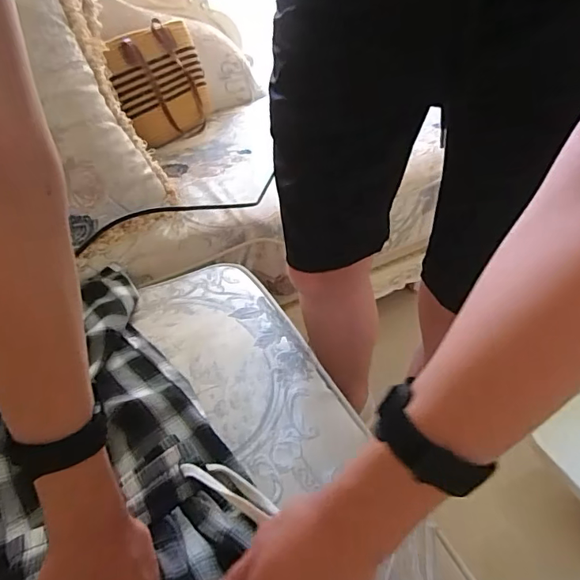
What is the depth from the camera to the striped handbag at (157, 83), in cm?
114.8
